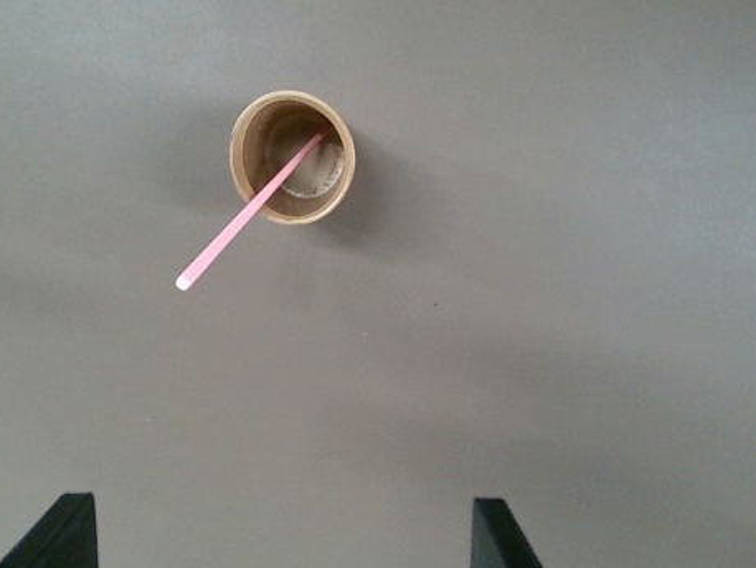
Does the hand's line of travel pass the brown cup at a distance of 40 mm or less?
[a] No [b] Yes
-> [a] No
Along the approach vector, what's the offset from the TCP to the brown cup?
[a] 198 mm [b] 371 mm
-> [b] 371 mm
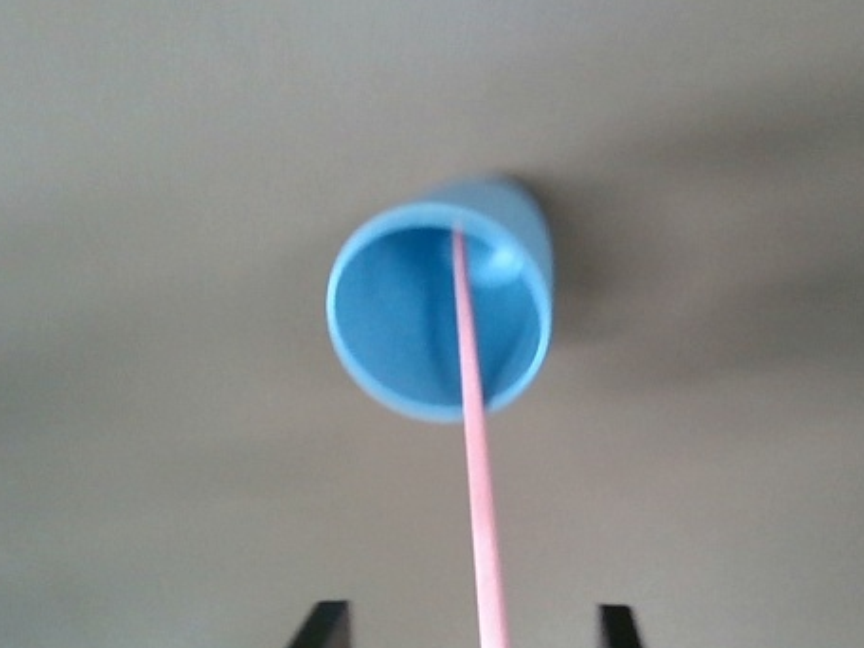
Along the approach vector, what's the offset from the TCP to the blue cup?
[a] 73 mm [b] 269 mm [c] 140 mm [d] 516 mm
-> [c] 140 mm
